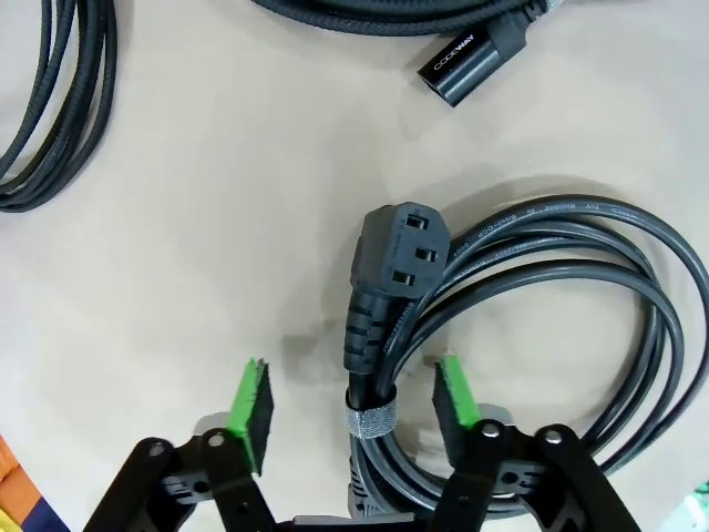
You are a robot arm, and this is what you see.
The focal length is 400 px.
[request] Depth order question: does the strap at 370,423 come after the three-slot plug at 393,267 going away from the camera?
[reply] Yes.
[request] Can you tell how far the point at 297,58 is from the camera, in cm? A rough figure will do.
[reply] I'd estimate 11 cm.
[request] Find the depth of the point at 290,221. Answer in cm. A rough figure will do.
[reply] The camera is 13 cm from the point at 290,221.
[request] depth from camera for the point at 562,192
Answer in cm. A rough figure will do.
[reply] It's about 12 cm away.
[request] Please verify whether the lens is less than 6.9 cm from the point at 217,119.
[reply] No.
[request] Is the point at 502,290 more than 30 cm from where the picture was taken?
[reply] No.
